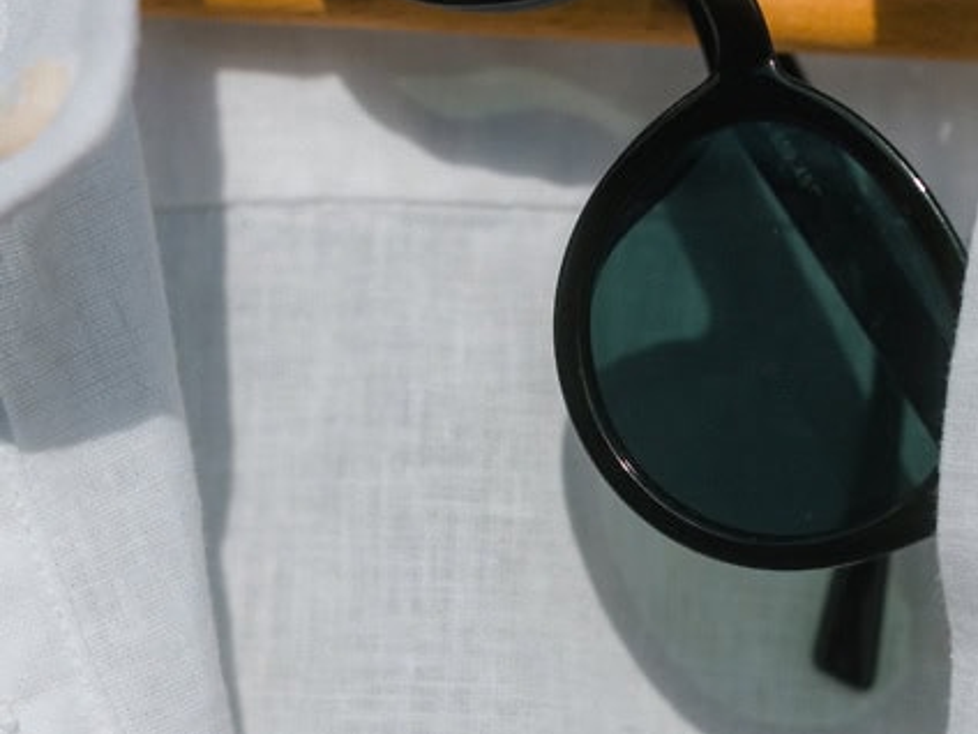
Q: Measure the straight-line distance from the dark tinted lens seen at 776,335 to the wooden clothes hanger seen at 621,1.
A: About 0.044 metres.
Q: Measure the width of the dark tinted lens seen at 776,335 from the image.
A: About 0.049 metres.
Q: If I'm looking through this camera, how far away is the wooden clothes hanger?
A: About 0.330 metres.
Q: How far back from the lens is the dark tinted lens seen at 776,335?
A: About 0.326 metres.
